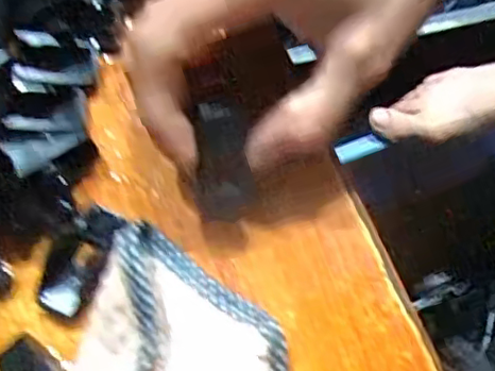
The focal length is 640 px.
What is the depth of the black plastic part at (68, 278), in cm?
23.3
